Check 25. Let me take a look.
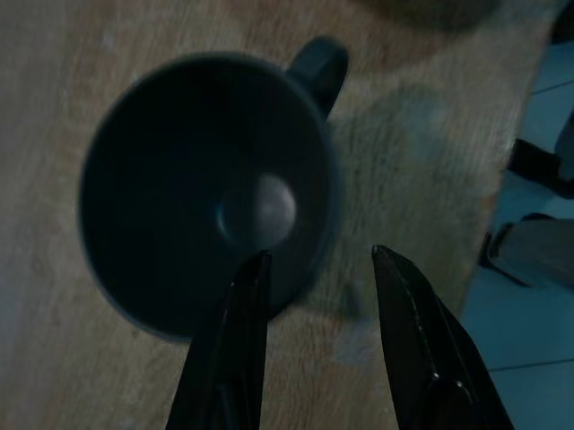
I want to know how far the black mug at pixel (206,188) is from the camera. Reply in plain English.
Depth: 169 mm.
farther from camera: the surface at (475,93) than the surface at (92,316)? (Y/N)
N.
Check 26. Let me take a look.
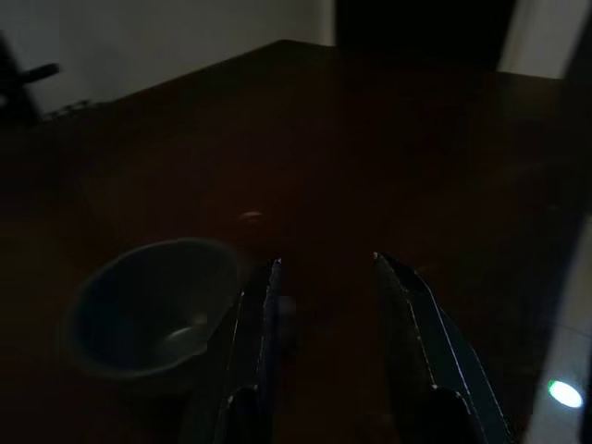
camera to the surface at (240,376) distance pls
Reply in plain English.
That's 68 mm.
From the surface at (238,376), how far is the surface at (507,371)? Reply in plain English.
I get 202 mm.
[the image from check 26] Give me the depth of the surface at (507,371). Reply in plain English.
Around 213 mm.
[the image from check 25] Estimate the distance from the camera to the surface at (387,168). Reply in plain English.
I'd estimate 172 mm.
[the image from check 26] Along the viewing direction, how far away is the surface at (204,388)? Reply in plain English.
It's about 68 mm away.
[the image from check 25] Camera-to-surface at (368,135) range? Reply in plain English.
I'd say 176 mm.
